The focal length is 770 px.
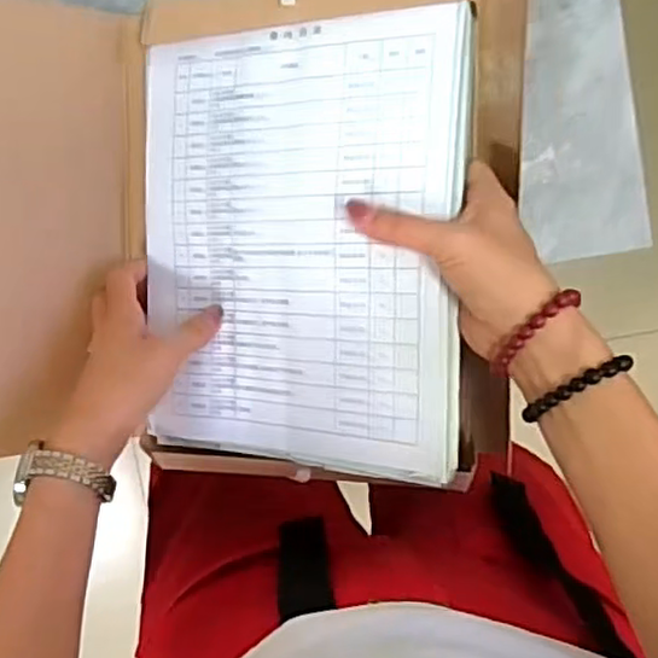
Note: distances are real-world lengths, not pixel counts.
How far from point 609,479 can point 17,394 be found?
380 millimetres

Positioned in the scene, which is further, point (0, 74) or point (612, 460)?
point (0, 74)

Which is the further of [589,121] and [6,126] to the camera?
[589,121]

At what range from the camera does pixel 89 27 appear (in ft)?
1.724

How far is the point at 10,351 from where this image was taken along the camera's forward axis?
522mm

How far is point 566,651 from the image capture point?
41.1 cm

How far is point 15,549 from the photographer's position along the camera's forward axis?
40.3cm

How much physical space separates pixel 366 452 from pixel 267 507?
0.730 ft

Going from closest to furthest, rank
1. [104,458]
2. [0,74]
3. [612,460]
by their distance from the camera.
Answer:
[612,460], [104,458], [0,74]

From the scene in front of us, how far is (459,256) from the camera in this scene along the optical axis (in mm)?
420

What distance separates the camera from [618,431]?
391 mm

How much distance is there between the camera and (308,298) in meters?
0.490

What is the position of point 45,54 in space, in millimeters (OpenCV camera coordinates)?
(-196, -188, 507)

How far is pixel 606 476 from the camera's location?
15.41 inches

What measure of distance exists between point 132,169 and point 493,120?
25.7 centimetres

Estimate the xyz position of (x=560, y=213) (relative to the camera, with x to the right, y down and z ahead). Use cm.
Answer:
(16.2, -8.3, 56.9)

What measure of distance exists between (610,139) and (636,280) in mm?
1011

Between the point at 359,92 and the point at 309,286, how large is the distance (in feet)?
0.400

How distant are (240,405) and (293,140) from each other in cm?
17.9

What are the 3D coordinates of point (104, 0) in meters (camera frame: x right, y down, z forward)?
(-0.167, -0.242, 0.548)

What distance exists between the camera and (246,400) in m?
0.520

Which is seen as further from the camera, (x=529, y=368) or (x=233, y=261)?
(x=233, y=261)

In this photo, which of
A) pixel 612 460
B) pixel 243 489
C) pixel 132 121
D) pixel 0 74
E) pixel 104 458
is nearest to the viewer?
pixel 612 460
